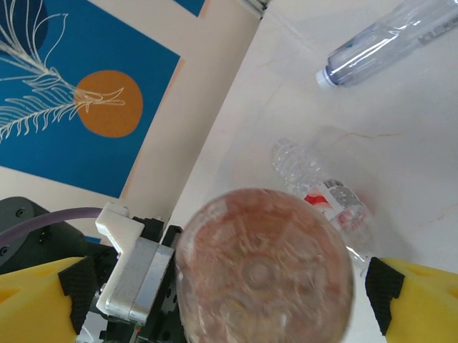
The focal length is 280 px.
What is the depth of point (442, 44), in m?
0.322
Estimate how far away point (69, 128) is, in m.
0.649
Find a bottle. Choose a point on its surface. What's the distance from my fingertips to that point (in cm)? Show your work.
Where the fingertips would meet: at (231, 271), depth: about 9.4 cm
Bottle: at (417, 21), depth: about 31.4 cm
Forward = object depth - fingertip depth = 31.4 - 9.4 = 22.0 cm
Right of the fingertips: about 21.3 cm
Down from the fingertips: about -20.3 cm
Total distance = sqrt(forward^2 + right^2 + down^2) = sqrt(22.0^2 + 21.3^2 + (-20.3)^2) = 36.7 cm
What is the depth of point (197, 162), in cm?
73.0
